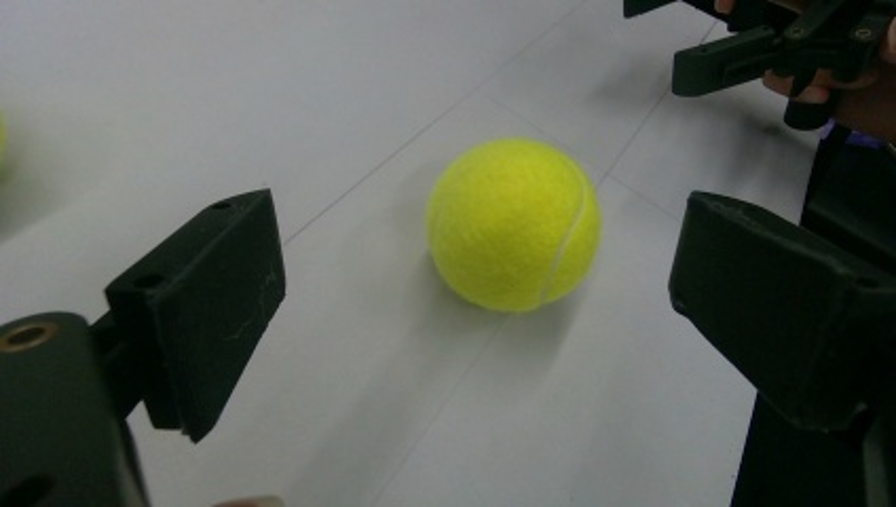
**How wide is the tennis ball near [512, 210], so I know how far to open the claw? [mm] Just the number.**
62

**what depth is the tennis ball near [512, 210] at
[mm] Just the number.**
151

